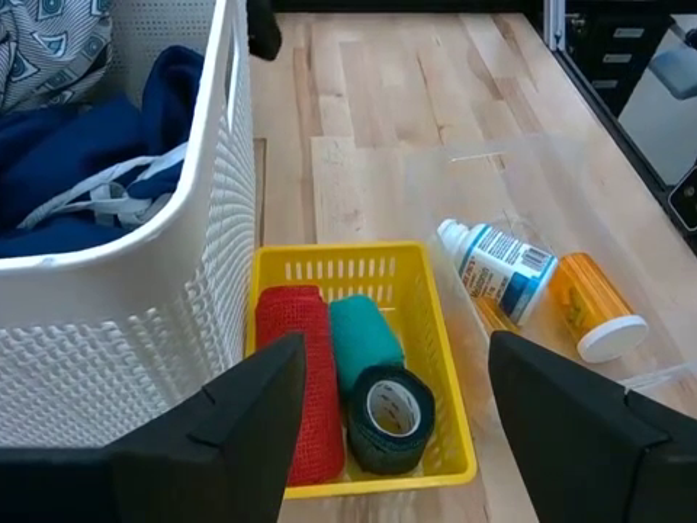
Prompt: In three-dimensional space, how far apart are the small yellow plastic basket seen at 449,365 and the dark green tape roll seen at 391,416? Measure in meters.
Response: 0.044 m

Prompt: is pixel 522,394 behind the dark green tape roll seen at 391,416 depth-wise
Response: no

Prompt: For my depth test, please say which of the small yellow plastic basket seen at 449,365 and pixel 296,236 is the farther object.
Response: pixel 296,236

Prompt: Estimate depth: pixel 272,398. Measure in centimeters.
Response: 7.7 cm

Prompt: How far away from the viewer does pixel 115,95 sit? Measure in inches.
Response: 13.8 in

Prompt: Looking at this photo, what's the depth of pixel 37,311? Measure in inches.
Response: 4.4 in

